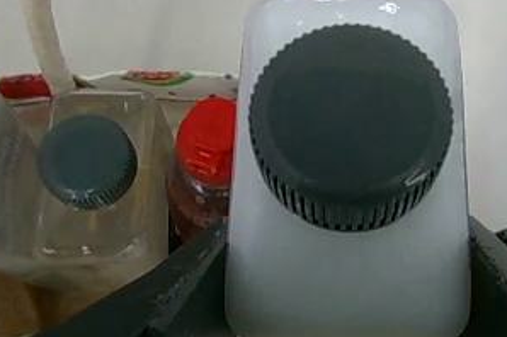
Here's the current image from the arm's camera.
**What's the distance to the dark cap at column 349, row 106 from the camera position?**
10.2 cm

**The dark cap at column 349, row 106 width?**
3.1 cm

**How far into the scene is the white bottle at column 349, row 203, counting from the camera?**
10.0 cm

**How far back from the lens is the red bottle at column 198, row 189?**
25.1 cm

